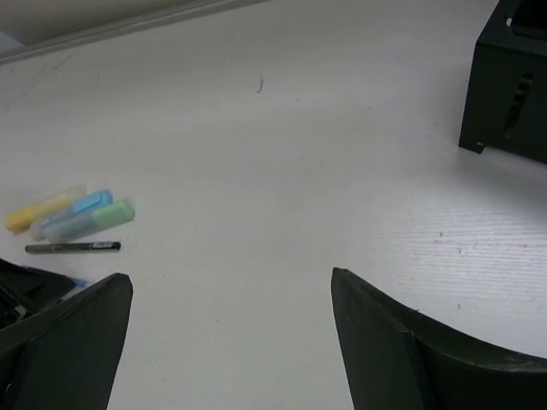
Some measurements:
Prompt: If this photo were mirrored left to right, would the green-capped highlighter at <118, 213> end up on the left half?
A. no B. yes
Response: A. no

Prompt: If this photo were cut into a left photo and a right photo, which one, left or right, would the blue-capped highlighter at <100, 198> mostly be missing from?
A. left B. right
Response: B. right

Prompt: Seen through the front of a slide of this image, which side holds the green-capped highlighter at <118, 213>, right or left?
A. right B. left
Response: B. left

